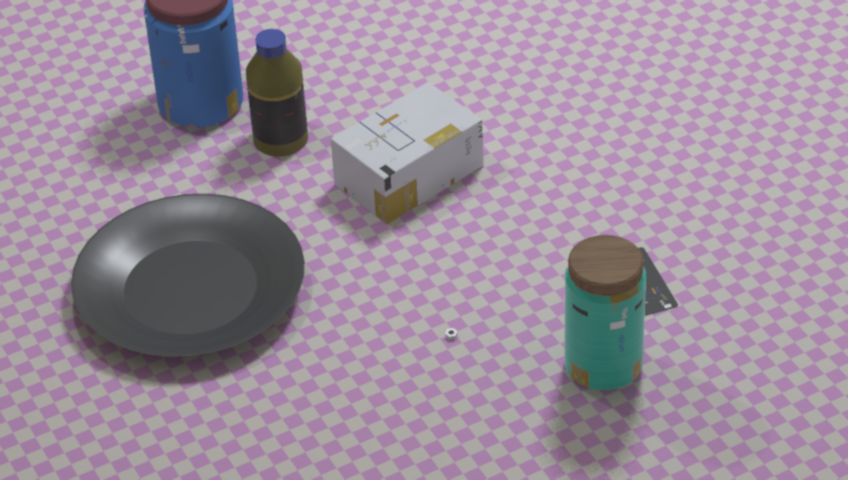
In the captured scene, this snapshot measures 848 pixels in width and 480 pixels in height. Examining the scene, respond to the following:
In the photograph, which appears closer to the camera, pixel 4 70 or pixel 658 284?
pixel 658 284

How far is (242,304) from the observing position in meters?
2.23

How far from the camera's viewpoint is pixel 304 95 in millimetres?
2371

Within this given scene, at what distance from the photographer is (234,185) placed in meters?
2.36

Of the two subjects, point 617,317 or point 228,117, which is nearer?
point 617,317

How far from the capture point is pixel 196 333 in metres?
2.21

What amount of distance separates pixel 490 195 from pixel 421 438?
0.32 metres

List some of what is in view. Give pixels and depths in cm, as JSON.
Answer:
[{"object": "plate", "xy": [188, 274], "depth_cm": 226.7}, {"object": "bottle", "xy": [276, 96], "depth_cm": 233.8}]

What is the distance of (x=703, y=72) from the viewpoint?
96.97 inches

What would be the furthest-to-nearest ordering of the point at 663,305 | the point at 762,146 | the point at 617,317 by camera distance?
the point at 762,146 → the point at 663,305 → the point at 617,317

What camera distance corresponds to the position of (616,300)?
2062mm

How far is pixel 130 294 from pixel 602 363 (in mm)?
459

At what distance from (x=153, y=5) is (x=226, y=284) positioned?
29.5 cm

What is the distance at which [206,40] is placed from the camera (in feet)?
7.71

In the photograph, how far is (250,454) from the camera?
210.4 cm

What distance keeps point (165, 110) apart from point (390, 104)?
24.1 cm

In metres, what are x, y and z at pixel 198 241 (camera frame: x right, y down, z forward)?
(-0.217, 0.001, 2.300)

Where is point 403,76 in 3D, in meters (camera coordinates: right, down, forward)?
(-0.021, -0.169, 2.476)
